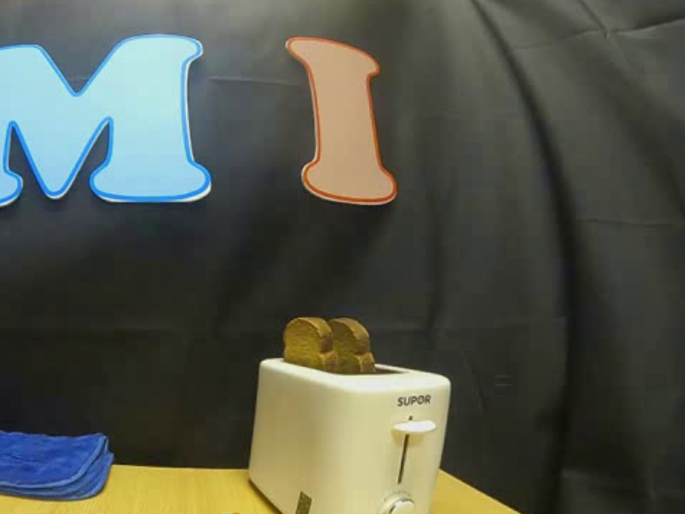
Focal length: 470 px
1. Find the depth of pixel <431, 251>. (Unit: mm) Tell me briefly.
Pixel <431, 251> sits about 698 millimeters away.
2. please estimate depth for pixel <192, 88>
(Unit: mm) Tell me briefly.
590 millimeters.
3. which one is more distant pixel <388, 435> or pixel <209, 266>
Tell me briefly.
Pixel <209, 266> is the farther one.
